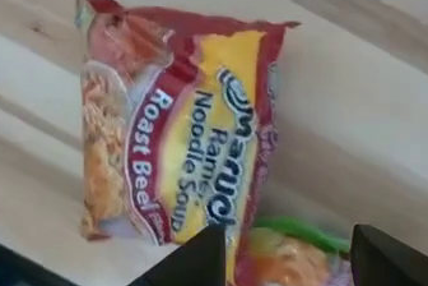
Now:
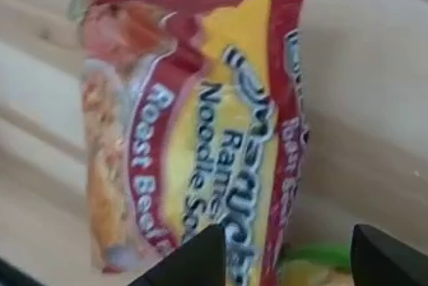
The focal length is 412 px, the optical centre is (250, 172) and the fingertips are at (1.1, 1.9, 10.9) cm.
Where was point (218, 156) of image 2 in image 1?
[207, 148]
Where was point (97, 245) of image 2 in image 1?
[89, 216]
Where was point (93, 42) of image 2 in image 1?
[100, 47]
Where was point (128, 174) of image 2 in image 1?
[127, 158]
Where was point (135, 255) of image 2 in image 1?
[127, 225]
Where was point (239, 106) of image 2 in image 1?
[226, 111]
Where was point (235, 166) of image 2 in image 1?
[220, 157]
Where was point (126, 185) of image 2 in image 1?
[126, 168]
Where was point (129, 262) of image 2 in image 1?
[120, 230]
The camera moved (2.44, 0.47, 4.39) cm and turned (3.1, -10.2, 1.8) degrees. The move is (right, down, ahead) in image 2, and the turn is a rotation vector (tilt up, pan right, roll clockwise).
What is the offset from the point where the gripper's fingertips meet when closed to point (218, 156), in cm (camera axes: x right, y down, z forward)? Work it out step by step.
Same point in image 1: (207, 148)
Lens distortion: small
Corrected for the turn = (207, 148) rotated by (-3.1, 10.2, -1.8) degrees = (280, 171)
Shift in x = 280 - 218 = 62 px
Pixels from centre = 280 - 250 = 30 px
Depth = (focal length * move right - pixels from centre * move ahead) / shift = (412 * 2.44 - 30 * 4.39) / 62 = (1005.28 - 131.7) / 62 = 873.58 / 62 = 14.1 cm
Right of the camera = (x - centre x) * depth / focal length = (218 - 250) * 14.1 / 412 = -1.1 cm
Down from the camera = (y - centre y) * depth / focal length = (156 - 172) * 14.1 / 412 = -0.5 cm
Offset = (right, down, depth) - fingertips = (-1.1, -0.5, 14.1) - (1.1, 1.9, 10.9) = (-2.2, -2.4, 3.2) cm
If I closed now, would that point be between the fingertips? no
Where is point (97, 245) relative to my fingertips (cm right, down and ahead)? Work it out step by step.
Same point in image 1: (89, 216)
Lens distortion: small
Corrected for the turn = (89, 216) rotated by (-3.1, 10.2, -1.8) degrees = (170, 240)
Shift in x = 170 - 97 = 73 px
Pixels from centre = 170 - 250 = -80 px
Depth = (focal length * move right - pixels from centre * move ahead) / shift = (412 * 2.44 - (-80) * 4.39) / 73 = (1005.28 - (-351.2)) / 73 = 1356.48 / 73 = 18.6 cm
Right of the camera = (x - centre x) * depth / focal length = (97 - 250) * 18.6 / 412 = -6.9 cm
Down from the camera = (y - centre y) * depth / focal length = (245 - 172) * 18.6 / 412 = 3.3 cm
Offset = (right, down, depth) - fingertips = (-6.9, 3.3, 18.6) - (1.1, 1.9, 10.9) = (-8.0, 1.4, 7.7) cm
If I closed now, would that point be between the fingertips? no
